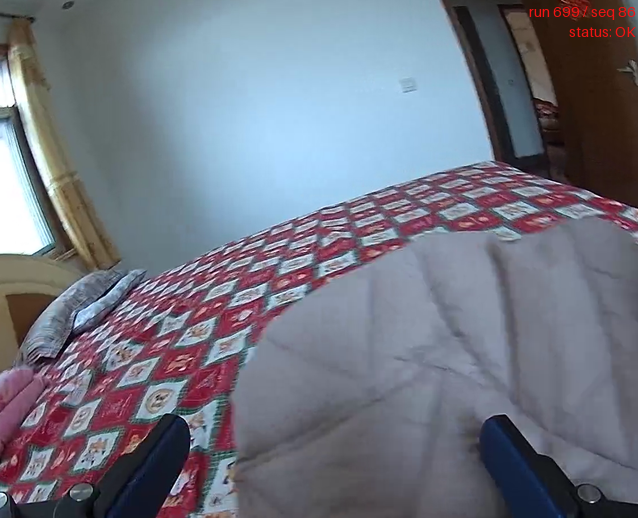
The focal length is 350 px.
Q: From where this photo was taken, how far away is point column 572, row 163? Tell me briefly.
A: About 2.23 m from the camera.
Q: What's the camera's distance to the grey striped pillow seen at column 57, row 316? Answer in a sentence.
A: The camera is 1.03 m from the grey striped pillow seen at column 57, row 316.
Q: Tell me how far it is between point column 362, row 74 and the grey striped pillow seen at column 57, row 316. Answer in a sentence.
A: That's roughly 2.05 m.
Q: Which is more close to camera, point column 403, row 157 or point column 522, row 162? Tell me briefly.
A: Point column 403, row 157, it seems.
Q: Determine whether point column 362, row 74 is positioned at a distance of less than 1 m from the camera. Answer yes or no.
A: No.
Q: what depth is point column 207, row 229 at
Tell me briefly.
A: 2.28 m, roughly.
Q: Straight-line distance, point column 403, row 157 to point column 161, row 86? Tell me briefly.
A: Somewhere around 1.67 m.
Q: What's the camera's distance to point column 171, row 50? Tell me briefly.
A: Around 1.89 m.
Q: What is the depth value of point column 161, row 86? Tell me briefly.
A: Roughly 1.97 m.
